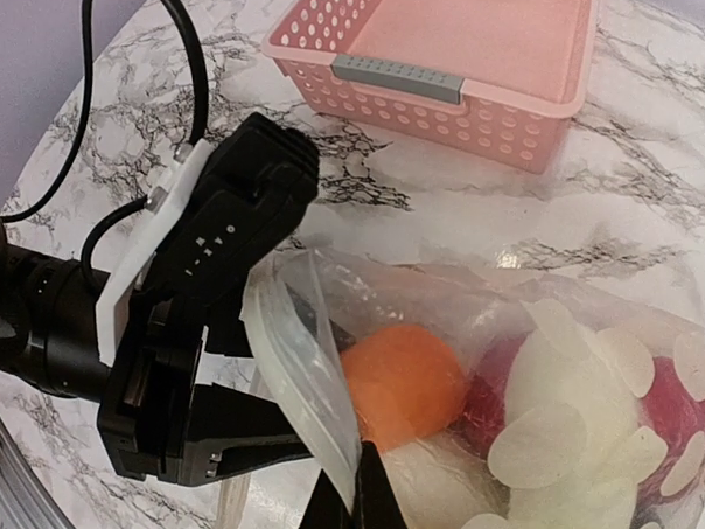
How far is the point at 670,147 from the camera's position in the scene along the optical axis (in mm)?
234

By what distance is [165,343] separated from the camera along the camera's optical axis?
0.424ft

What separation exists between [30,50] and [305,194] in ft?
2.203

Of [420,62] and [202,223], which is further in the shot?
[420,62]

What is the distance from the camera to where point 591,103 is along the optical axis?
26.1cm

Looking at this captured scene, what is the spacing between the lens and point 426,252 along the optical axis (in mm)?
259

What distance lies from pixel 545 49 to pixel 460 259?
0.205 m

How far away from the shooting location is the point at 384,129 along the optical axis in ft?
0.972

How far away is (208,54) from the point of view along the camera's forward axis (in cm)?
39.0

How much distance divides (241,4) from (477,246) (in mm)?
410

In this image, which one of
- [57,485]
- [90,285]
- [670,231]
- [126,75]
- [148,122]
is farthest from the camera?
[126,75]

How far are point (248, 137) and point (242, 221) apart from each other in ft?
0.064

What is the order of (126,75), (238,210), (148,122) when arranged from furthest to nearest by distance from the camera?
(126,75)
(148,122)
(238,210)

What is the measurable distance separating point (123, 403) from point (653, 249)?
0.989ft

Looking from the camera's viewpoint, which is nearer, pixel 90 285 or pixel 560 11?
pixel 90 285

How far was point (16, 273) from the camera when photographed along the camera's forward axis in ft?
0.401

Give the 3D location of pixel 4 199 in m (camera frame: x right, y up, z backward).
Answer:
(-0.546, 0.101, -0.461)

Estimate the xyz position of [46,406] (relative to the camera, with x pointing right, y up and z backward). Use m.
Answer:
(-0.301, -0.143, -0.301)

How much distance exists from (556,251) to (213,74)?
1.193ft

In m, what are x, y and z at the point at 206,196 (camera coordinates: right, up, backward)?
(-0.033, 0.015, -0.086)

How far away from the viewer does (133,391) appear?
0.374 feet

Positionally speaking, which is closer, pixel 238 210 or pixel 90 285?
pixel 238 210

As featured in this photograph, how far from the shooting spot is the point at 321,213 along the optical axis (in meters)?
0.287
